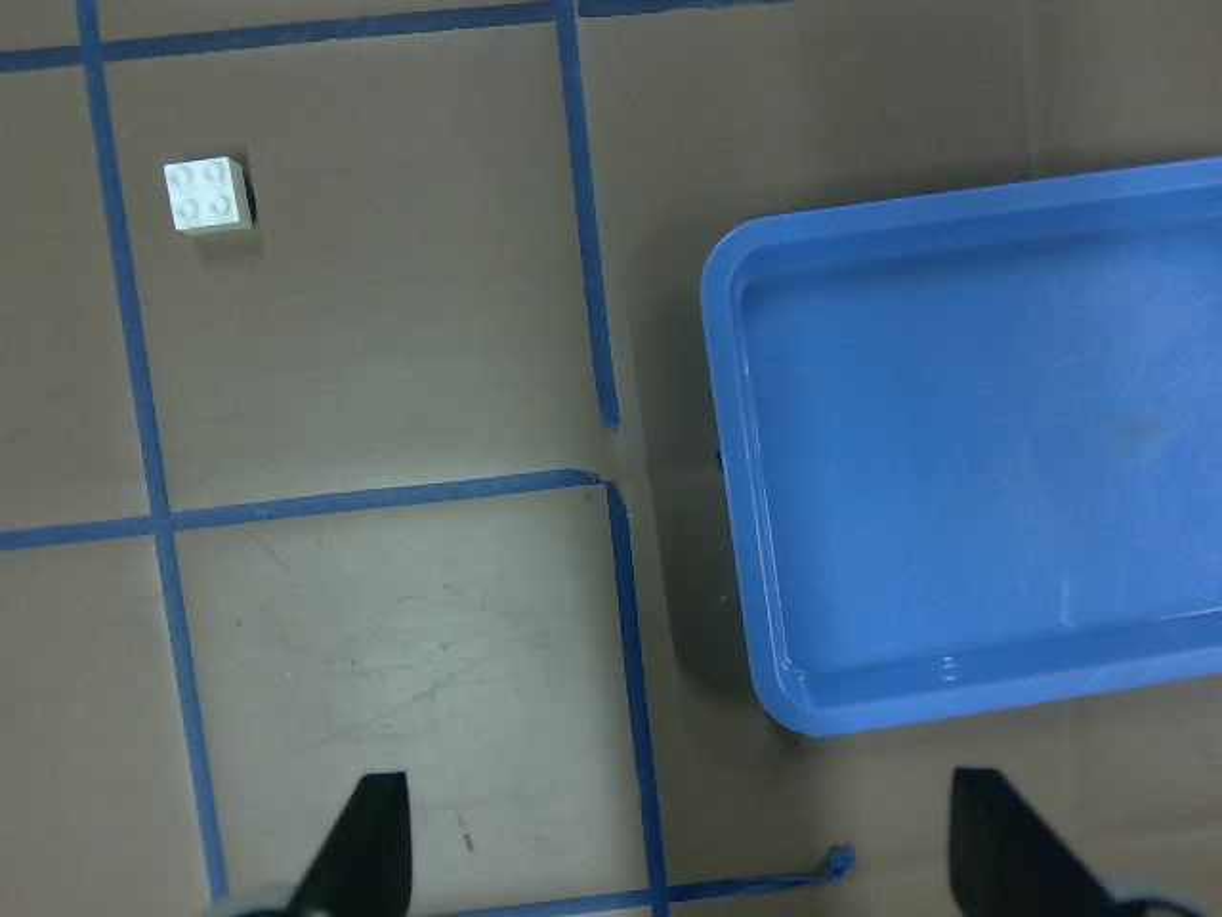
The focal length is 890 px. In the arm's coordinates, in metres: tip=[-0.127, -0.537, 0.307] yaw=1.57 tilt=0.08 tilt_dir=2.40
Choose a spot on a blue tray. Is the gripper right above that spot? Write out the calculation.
Blue tray: pixel (969, 381)
Where the gripper would land: (613, 535)
Gap right in the picture ≈ 0.194 m
Gap up in the picture ≈ 0.079 m
Picture right, in the arm's axes = (cos(yaw), sin(yaw)) = (cos(1.57), sin(1.57)) = (0.001, 1.000)
Picture up, in the arm's axes = (-sin(yaw), cos(yaw)) = (-1.000, 0.001)
Move = gap right * picture right + gap up * picture up = 0.194 * (0.001, 1.000) + 0.079 * (-1.000, 0.001) = (-0.079, 0.194) m
Target = tip + move = (-0.127, -0.537) + (-0.079, 0.194) = (-0.206, -0.343) m
Distance to move = sqrt((-0.079)^2 + 0.194^2) = 0.209 m
Lined up (within 0.02 m)? 0.209 >= 0.02, so no
